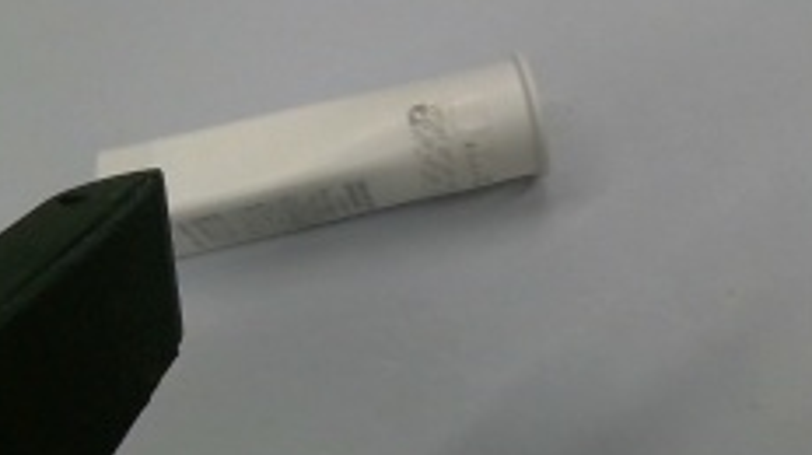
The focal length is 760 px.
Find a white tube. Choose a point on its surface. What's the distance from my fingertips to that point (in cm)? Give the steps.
Where the fingertips would meet: pixel (544, 239), depth: about 11.4 cm
White tube: pixel (281, 173), depth: about 14.8 cm
Ahead = object depth - fingertip depth = 14.8 - 11.4 = 3.4 cm
Right of the fingertips: about -4.8 cm
Down from the fingertips: about -1.1 cm
Total distance = sqrt(ahead^2 + right^2 + down^2) = sqrt(3.4^2 + (-4.8)^2 + (-1.1)^2) = 6.0 cm
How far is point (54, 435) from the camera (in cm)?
7.0
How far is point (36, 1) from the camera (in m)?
0.20
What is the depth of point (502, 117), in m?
0.15
